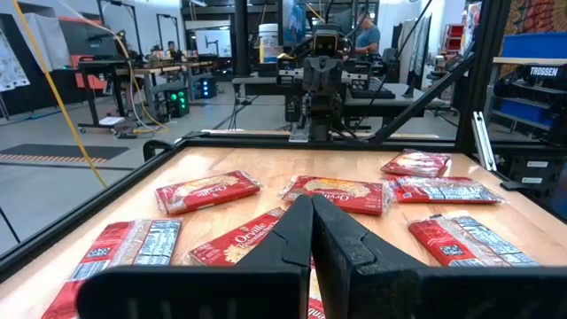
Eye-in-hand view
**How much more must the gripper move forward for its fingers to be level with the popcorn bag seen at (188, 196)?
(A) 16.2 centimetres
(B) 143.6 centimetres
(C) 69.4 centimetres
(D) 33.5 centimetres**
D

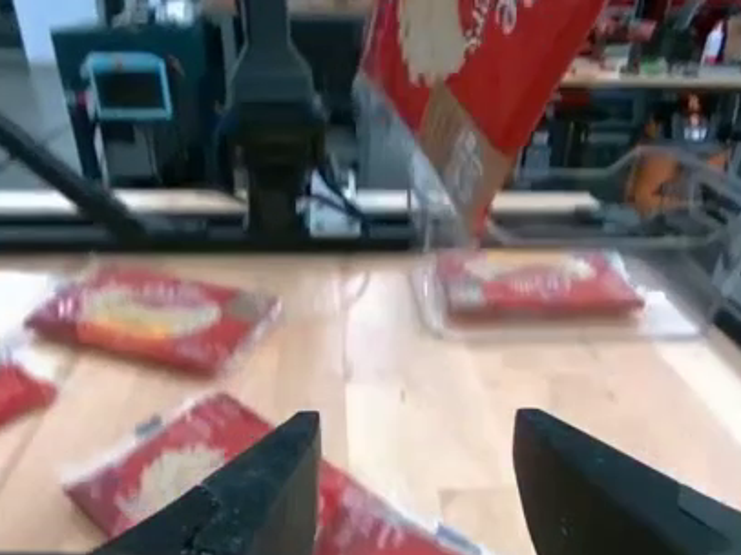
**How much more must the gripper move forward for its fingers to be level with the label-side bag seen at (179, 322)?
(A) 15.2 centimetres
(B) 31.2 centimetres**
B

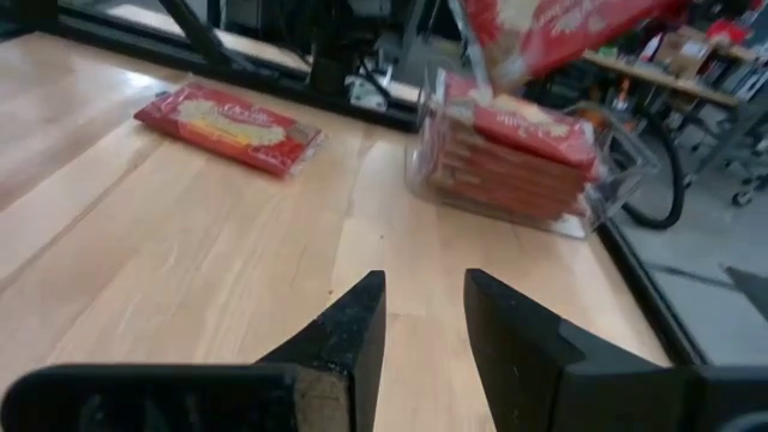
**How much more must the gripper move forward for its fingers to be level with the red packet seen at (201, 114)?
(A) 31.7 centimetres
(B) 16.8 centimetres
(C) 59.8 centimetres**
A

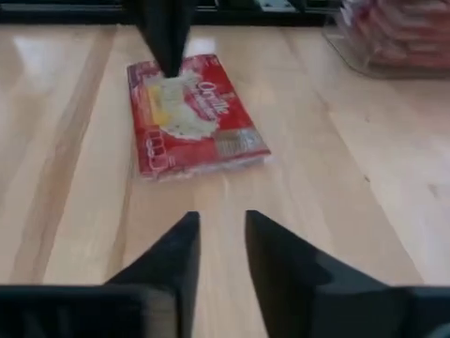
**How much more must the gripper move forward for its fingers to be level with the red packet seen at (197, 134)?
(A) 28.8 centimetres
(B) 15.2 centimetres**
B

